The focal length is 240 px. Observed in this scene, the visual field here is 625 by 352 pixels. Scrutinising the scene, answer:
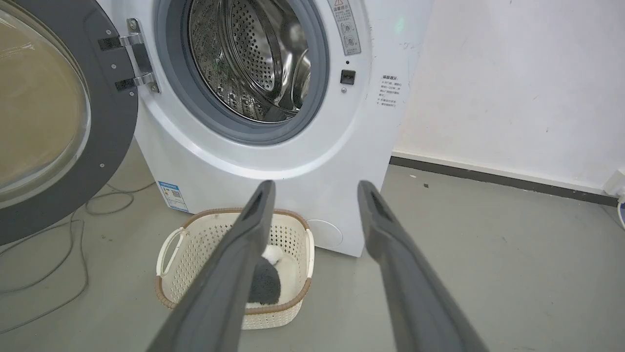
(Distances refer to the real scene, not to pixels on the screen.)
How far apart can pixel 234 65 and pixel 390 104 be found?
63.3 cm

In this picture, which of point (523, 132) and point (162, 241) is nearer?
point (162, 241)

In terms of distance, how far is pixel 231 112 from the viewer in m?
0.571

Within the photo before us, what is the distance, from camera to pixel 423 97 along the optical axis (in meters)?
0.818

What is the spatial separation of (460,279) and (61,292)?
100.4 centimetres

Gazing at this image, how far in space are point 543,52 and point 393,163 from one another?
0.569m

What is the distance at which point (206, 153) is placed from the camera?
1.856 ft

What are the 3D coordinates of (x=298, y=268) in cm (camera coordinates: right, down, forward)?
(-3.2, 23.6, 60.0)

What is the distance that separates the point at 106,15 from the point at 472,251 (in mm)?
1003

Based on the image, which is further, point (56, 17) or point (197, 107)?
point (197, 107)

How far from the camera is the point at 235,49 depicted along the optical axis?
786 mm

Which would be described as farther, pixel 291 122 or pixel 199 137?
pixel 199 137

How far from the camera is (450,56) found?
731 millimetres

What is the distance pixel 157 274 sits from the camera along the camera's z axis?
43.4 cm

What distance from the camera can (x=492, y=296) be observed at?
1.913ft

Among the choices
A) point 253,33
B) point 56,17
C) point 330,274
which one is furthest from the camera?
point 253,33

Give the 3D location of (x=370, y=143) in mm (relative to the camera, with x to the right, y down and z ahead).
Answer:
(104, -55, 421)

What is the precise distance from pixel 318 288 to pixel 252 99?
626 mm

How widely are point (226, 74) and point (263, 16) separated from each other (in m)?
0.212

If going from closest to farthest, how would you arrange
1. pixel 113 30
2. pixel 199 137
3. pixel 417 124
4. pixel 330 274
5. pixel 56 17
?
pixel 56 17
pixel 113 30
pixel 199 137
pixel 330 274
pixel 417 124

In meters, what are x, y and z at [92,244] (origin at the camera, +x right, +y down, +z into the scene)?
(-0.628, 0.198, 0.658)

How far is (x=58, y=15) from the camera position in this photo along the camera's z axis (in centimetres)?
32.4

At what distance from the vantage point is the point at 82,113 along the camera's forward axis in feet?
1.180
